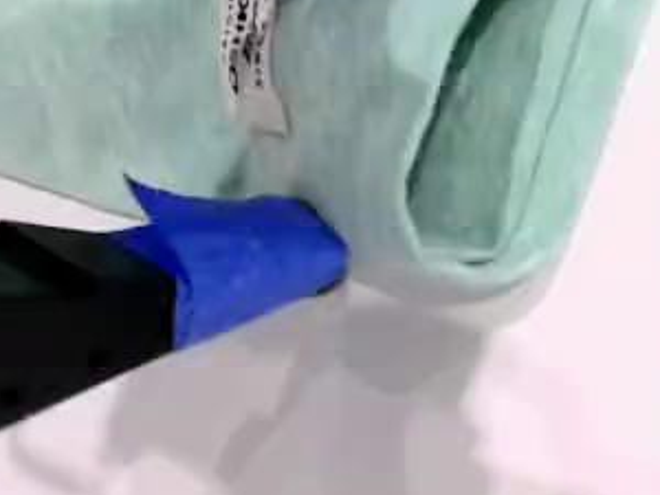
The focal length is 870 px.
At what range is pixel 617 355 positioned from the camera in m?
0.079

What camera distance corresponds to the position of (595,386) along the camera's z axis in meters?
0.080

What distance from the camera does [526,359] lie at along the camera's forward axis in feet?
0.280

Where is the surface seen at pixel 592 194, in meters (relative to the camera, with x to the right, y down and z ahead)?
(0.025, -0.005, 0.081)

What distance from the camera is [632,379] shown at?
0.255 ft

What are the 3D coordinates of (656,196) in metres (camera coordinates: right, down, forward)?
(0.030, -0.005, 0.077)

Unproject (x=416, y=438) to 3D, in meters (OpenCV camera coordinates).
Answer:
(0.010, 0.021, 0.094)

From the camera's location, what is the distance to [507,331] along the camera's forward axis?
3.42 inches

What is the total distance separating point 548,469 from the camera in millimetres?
83

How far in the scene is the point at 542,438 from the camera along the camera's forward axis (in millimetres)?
84

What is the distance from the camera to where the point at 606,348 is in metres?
0.080

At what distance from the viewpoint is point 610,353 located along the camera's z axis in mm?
79
